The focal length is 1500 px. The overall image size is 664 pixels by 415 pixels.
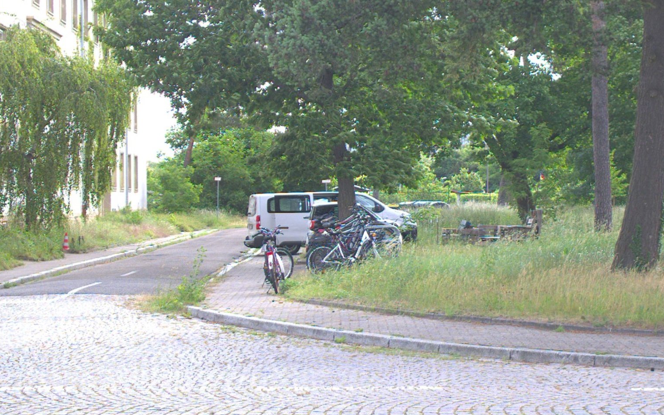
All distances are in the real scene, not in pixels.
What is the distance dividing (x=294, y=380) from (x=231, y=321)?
23.2 feet

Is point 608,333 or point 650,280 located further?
point 650,280

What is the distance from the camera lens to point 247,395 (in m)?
11.7

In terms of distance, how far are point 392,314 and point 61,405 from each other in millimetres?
8471

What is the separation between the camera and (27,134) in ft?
151

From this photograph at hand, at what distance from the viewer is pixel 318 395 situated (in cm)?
1161

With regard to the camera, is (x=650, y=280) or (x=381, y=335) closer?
(x=381, y=335)

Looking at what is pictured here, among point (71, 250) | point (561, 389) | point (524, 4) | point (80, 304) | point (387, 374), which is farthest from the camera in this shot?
point (71, 250)

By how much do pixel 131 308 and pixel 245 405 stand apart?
11097 millimetres

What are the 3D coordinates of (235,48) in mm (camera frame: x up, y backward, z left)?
(3717, -35228, 2264)

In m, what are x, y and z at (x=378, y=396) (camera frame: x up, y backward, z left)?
(-1.44, -11.45, -0.35)

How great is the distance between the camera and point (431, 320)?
1839 cm

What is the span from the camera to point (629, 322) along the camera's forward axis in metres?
16.5

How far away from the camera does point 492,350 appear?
1537cm

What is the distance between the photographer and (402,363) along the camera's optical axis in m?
14.6

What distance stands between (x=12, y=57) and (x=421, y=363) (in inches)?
1286

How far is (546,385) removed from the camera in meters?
12.3

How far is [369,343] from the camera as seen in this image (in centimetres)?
1676

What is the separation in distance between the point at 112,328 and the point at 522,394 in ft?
26.7

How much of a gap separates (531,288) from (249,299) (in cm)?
498

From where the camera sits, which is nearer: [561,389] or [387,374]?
[561,389]

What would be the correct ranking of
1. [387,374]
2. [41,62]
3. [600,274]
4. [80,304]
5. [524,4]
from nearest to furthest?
[387,374], [524,4], [600,274], [80,304], [41,62]

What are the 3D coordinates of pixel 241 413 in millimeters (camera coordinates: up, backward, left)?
(-1449, -10572, 638)
